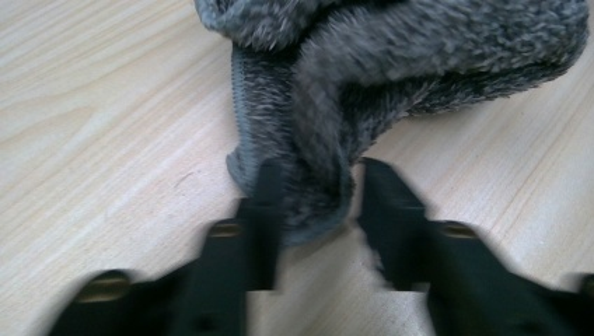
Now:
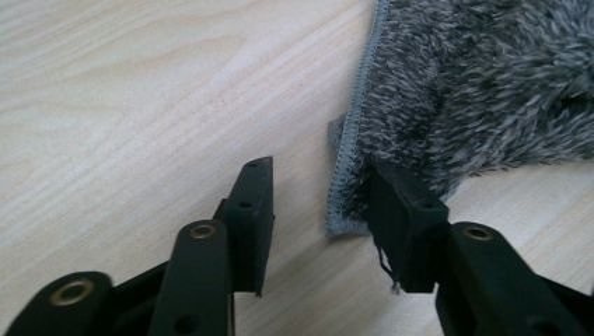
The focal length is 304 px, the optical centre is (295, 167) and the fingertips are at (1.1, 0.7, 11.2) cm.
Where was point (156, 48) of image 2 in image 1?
[6, 131]
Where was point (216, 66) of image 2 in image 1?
[65, 137]
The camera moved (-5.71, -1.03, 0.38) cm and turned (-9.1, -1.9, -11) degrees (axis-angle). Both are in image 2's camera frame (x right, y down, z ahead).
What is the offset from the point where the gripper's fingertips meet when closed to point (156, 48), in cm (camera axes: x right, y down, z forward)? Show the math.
Match in image 1: (6, 131)
Lens distortion: small
With the camera's turn undone = (6, 131) rotated by (9.1, 1.9, 11) degrees = (29, 28)
Disparity in x = 29 − 156 = -127 px
Pixels from centre = 29 − 295 = -266 px
Depth = (focal length × move right − pixels from centre × move ahead) / disparity = (304 × (-5.71) − (-266) × 0.38) / (-127) = (-1735.84 − (-101.08)) / (-127) = -1634.76 / (-127) = 12.9 cm
Right of the camera = (x − centre x) × depth / focal length = (156 − 295) × 12.9 / 304 = -5.9 cm
Down from the camera = (y − centre y) × depth / focal length = (48 − 167) × 12.9 / 304 = -5.0 cm
Offset = (right, down, depth) − fingertips = (-5.9, -5.0, 12.9) − (1.1, 0.7, 11.2) = (-7.0, -5.7, 1.7) cm
Between the fingers? no
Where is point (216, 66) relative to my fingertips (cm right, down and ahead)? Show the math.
Match in image 1: (65, 137)
Lens distortion: small
With the camera's turn undone = (65, 137) rotated by (9.1, 1.9, 11) degrees = (86, 45)
Disparity in x = 86 − 216 = -130 px
Pixels from centre = 86 − 295 = -209 px
Depth = (focal length × move right − pixels from centre × move ahead) / disparity = (304 × (-5.71) − (-209) × 0.38) / (-130) = (-1735.84 − (-79.42)) / (-130) = -1656.42 / (-130) = 12.7 cm
Right of the camera = (x − centre x) × depth / focal length = (216 − 295) × 12.7 / 304 = -3.3 cm
Down from the camera = (y − centre y) × depth / focal length = (66 − 167) × 12.7 / 304 = -4.2 cm
Offset = (right, down, depth) − fingertips = (-3.3, -4.2, 12.7) − (1.1, 0.7, 11.2) = (-4.4, -4.9, 1.5) cm
Between the fingers? no
